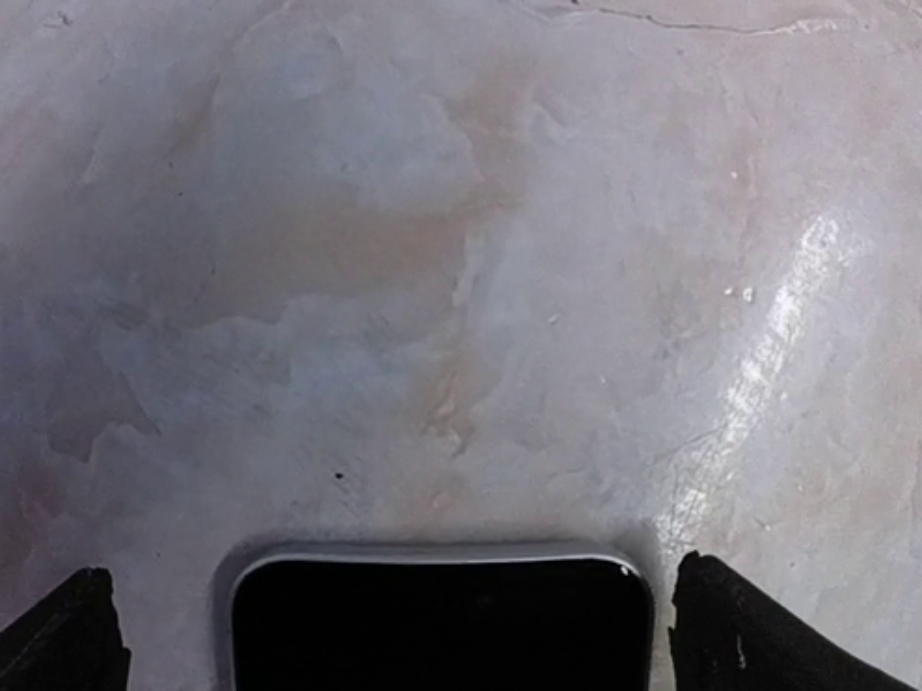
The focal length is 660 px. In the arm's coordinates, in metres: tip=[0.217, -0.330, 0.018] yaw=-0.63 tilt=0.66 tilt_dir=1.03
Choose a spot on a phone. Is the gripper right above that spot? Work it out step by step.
Phone: at (511, 636)
Where the gripper would land: (397, 601)
Error right in the image ≈ 0.019 m
Error up in the image ≈ -0.007 m
Image right, in the arm's axes = (cos(yaw), sin(yaw)) = (cos(-0.63), sin(-0.63)) = (0.808, -0.589)
Image up, in the arm's axes = (-sin(yaw), cos(yaw)) = (0.589, 0.808)
Move = error right * image right + error up * image up = 0.019 * (0.808, -0.589) + (-0.007) * (0.589, 0.808) = (0.011, -0.017) m
New position = tip + move = (0.217, -0.330) + (0.011, -0.017) = (0.228, -0.347) m
Distance to move = sqrt(0.011^2 + (-0.017)^2) = 0.02025 m
Lined up (within 0.02 m)? 0.02025 >= 0.02, so no
